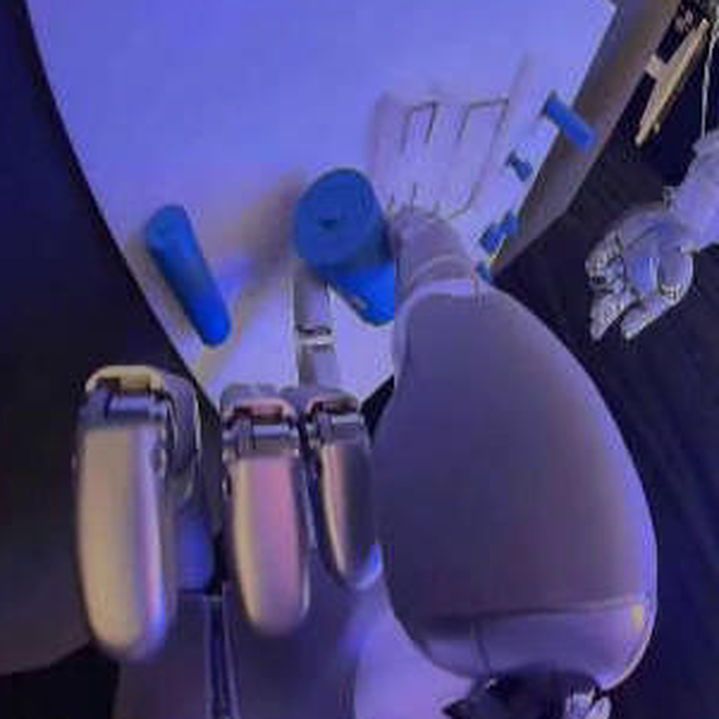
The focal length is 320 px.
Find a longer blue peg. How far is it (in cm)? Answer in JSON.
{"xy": [182, 271], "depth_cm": 8.4}
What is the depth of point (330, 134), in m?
0.117
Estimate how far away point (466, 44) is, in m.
0.128
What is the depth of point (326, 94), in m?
0.103
